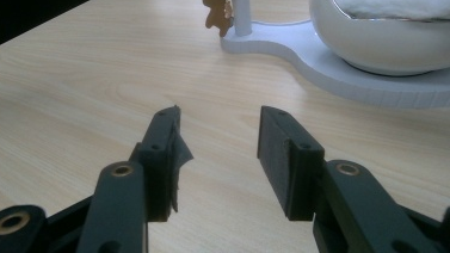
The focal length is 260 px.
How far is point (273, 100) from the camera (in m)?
0.229
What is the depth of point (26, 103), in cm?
30.9
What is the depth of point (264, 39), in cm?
28.6
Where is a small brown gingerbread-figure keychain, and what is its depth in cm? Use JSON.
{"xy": [219, 19], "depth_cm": 29.4}
